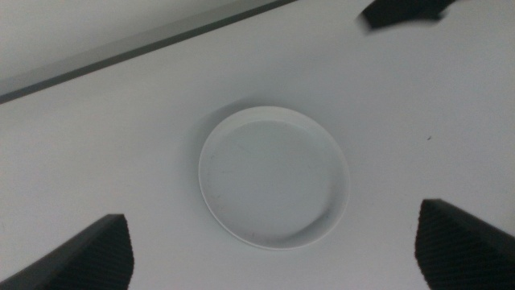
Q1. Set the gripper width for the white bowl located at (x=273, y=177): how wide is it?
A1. 7.6 inches

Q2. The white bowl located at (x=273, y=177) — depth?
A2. 18.0 inches

